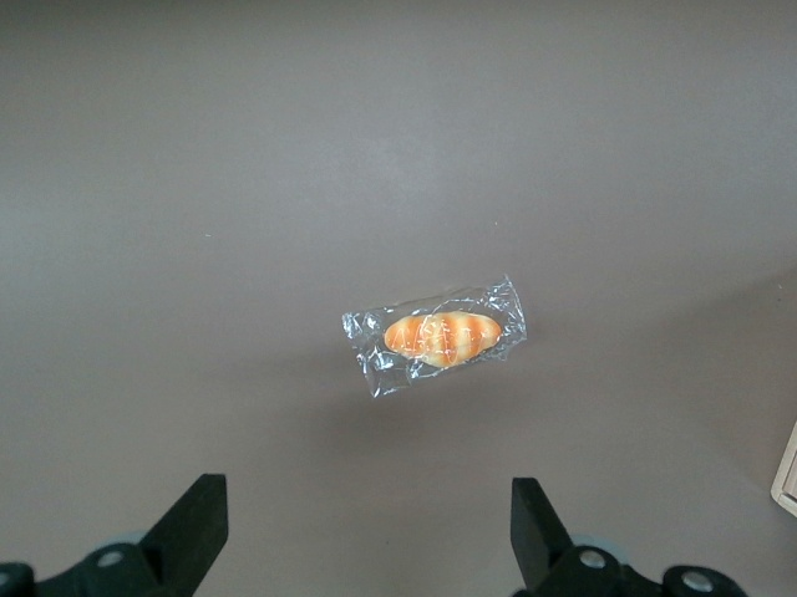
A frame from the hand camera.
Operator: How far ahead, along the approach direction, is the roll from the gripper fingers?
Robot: Estimated 37 centimetres.
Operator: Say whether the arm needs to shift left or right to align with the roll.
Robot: The roll? right.
